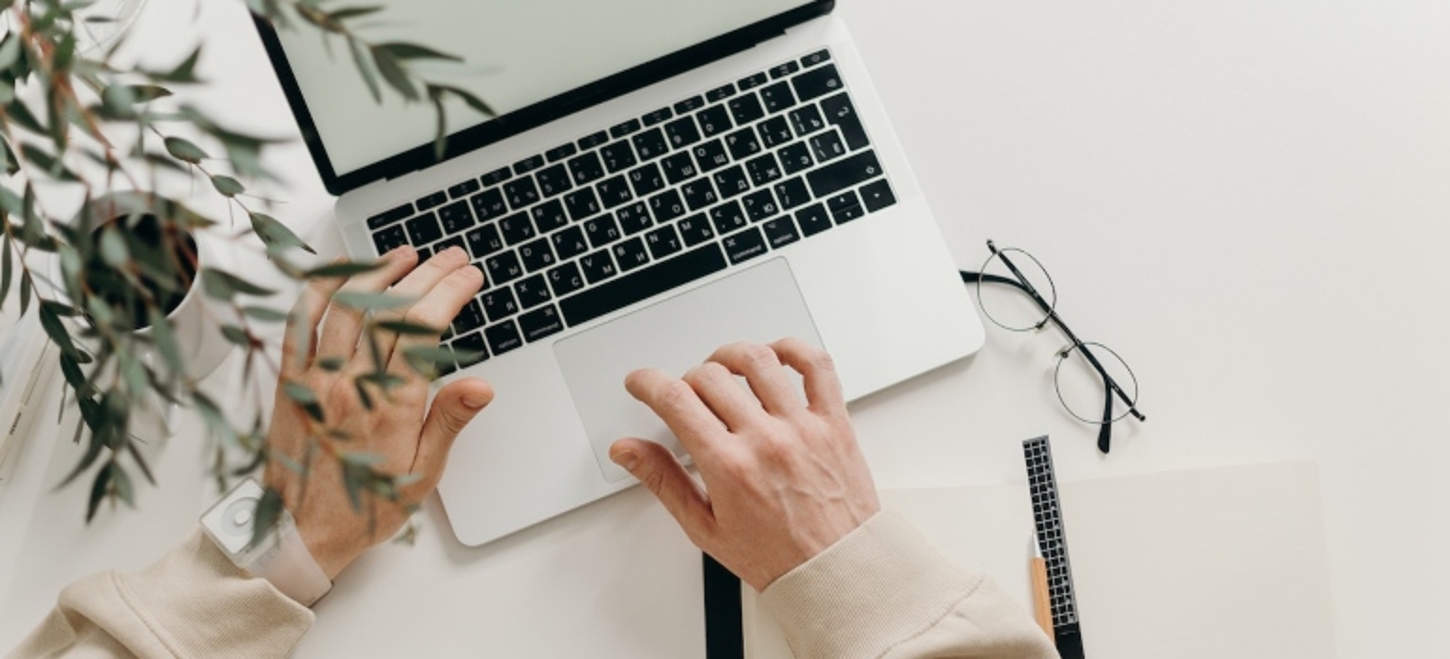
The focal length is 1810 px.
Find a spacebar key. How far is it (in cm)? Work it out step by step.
Location: (643, 285)
Edges: (563, 315), (724, 255)
Size in pixels = √((724 - 563)² + (315 - 255)²) = 172 px
Real size ≈ 9.2 cm
Depth = focal length × real size / size in pixels = 1810 × 9.2 / 172 = 96.8 cm
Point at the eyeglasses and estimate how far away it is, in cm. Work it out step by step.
Location: (1076, 360)
Edges: (987, 241), (1140, 420)
Size in pixels = √((1140 - 987)² + (420 - 241)²) = 235 px
Real size ≈ 13.1 cm
Depth = focal length × real size / size in pixels = 1810 × 13.1 / 235 = 100.9 cm
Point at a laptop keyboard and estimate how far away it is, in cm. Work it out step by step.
Location: (650, 206)
Edges: (379, 251), (865, 130)
Size in pixels = √((865 - 379)² + (251 - 130)²) = 501 px
Real size ≈ 27.3 cm
Depth = focal length × real size / size in pixels = 1810 × 27.3 / 501 = 98.6 cm
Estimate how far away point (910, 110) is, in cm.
104.2
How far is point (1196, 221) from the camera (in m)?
1.03
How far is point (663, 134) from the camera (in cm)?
99.6
